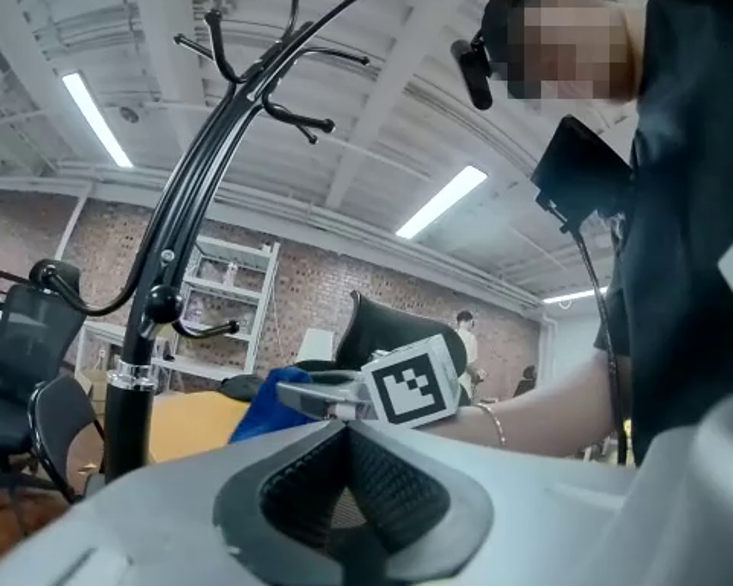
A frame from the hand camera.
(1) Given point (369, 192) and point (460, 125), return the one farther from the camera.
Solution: Point (369, 192).
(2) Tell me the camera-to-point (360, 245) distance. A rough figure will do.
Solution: 3.3m.
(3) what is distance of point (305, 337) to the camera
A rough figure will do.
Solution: 1.0m.
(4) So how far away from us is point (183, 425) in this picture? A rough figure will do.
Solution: 0.5m.
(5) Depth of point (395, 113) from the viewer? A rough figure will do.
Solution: 1.7m.
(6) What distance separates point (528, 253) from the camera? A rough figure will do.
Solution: 3.2m.
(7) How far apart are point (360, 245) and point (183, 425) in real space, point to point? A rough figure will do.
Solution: 3.1m.
